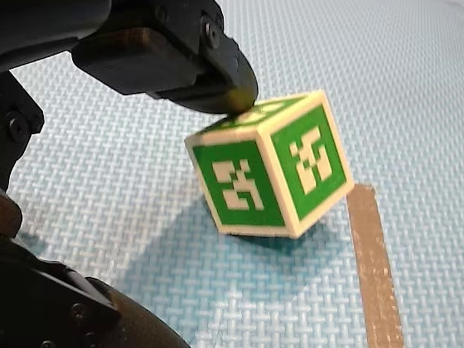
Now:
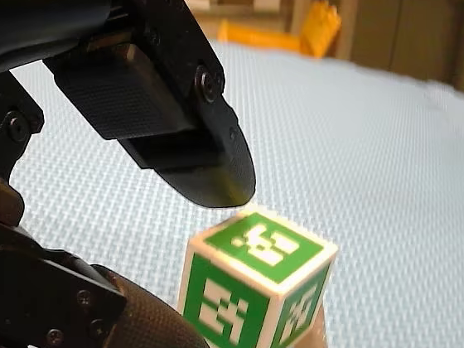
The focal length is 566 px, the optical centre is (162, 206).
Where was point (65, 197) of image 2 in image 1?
[105, 128]
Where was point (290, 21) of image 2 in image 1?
out of view
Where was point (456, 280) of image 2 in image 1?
out of view
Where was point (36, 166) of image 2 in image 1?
[70, 97]
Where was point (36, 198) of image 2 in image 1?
[75, 133]
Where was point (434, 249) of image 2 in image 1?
out of view
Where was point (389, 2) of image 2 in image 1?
out of view
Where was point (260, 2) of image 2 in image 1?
out of view
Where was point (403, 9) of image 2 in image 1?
out of view
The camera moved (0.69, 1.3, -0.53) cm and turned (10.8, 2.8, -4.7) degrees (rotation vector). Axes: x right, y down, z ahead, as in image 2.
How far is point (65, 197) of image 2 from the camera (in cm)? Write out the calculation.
In image 1: (105, 128)
Lens distortion: small
Corrected for the turn = (105, 128) rotated by (-10.8, -2.8, 4.7) degrees = (80, 229)
Disparity in y = 229 − 197 = 32 px
Pixels from centre = 229 − 206 = 23 px
Depth = (focal length × move down − pixels from centre × move ahead) ÷ disparity = (566 × 1.3 − 23 × (-0.53)) ÷ 32 = (735.8 − (-12.19)) ÷ 32 = 747.99 ÷ 32 = 23.4 cm
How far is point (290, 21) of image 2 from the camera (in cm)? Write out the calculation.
In image 1: out of view, so can't triangulate
Depth ≈ 244.7 cm
